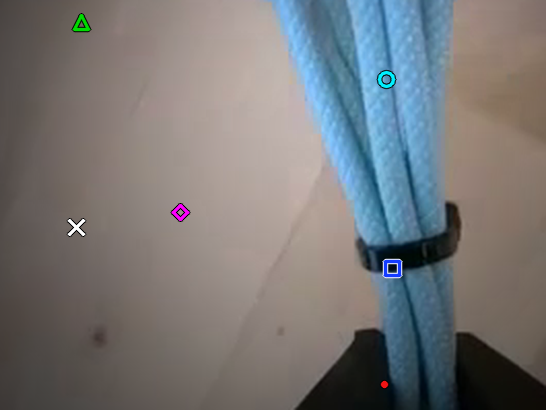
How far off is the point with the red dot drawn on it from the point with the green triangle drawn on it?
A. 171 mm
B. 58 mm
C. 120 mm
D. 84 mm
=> C. 120 mm
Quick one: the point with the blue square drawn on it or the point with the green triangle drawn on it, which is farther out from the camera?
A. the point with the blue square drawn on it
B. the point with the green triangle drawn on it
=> B. the point with the green triangle drawn on it
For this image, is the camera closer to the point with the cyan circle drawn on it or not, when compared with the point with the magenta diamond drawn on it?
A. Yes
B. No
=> A. Yes
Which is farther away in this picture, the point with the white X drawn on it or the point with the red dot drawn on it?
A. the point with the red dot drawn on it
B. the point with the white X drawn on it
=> B. the point with the white X drawn on it
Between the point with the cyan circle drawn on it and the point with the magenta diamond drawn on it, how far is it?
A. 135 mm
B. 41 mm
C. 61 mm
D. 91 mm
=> D. 91 mm
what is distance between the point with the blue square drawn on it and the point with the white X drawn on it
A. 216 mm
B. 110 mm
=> B. 110 mm
